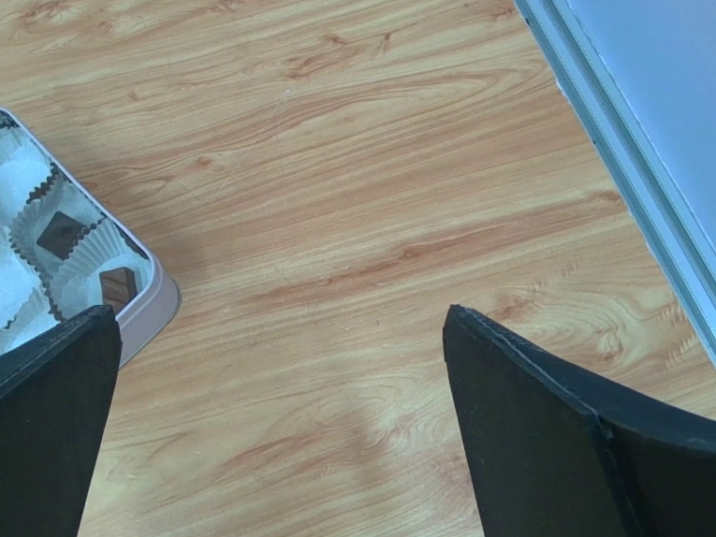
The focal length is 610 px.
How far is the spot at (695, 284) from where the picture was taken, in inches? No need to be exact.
17 inches
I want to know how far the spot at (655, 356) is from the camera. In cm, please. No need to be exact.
39 centimetres
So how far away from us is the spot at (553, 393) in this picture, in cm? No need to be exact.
9 centimetres
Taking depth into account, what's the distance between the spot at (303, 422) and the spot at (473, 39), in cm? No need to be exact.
31 centimetres
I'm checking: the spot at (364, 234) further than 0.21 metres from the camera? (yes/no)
yes
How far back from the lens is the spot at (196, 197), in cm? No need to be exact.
42 centimetres
